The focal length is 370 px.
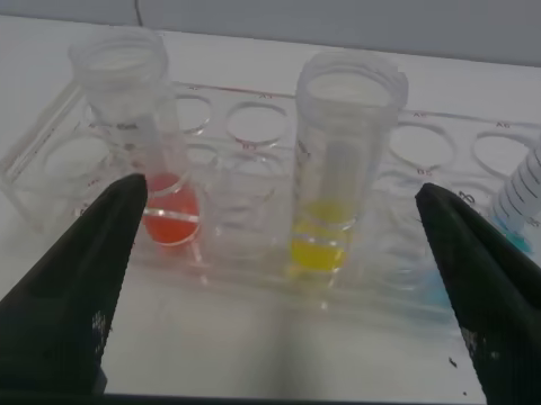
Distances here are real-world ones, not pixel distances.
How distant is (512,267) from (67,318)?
99mm

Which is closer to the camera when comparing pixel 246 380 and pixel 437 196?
pixel 437 196

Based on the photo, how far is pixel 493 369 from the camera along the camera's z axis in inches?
3.33

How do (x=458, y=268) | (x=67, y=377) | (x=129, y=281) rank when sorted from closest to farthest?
1. (x=67, y=377)
2. (x=458, y=268)
3. (x=129, y=281)

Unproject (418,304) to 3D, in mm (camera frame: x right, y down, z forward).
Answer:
(76, 53, 191)

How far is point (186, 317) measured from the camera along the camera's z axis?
18.6 centimetres

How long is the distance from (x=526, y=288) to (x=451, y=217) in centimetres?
2.7

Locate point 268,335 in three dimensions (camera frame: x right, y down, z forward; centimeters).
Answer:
(-0.1, 6.6, 18.1)

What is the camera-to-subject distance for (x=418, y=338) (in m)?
0.182

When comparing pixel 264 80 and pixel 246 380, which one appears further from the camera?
pixel 264 80

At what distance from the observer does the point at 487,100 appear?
30.0 cm

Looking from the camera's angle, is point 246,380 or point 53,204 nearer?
point 246,380

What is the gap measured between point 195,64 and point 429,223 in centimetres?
28.0

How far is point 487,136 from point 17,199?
1.091 feet

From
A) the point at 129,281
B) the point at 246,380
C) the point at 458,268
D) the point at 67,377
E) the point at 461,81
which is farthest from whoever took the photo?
the point at 461,81

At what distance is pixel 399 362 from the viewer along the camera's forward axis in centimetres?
17.4

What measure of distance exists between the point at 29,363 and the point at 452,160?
0.264 metres

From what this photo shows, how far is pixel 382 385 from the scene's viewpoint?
0.168 metres

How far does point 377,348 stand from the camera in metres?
0.179

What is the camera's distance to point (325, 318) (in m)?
0.187

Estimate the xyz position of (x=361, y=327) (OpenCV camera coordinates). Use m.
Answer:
(0.045, 0.063, 0.184)

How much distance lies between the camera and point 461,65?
0.330m
